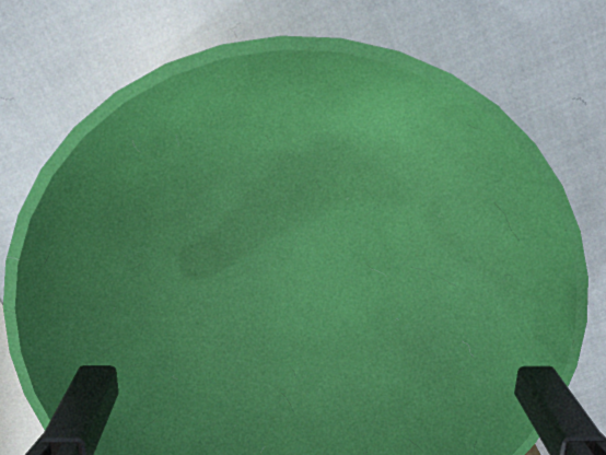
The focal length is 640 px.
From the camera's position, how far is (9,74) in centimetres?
17.9

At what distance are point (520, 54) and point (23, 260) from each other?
145 millimetres

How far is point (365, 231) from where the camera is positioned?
0.637 ft

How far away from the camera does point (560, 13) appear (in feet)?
0.582

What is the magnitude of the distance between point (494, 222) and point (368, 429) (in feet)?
0.265

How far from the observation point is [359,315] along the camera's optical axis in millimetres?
204

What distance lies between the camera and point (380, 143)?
7.04 inches

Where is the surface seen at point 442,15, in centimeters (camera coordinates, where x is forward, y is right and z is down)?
(17.7, 3.9, -5.8)

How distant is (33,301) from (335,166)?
0.298ft

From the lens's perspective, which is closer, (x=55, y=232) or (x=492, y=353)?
(x=55, y=232)

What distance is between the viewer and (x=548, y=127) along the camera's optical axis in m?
0.188

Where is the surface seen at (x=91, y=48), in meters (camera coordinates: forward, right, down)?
(0.178, -0.059, -0.050)

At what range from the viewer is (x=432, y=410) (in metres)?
0.202

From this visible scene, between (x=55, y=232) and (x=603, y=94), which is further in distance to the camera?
(x=603, y=94)

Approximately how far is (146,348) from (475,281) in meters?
0.104

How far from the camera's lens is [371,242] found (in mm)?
195
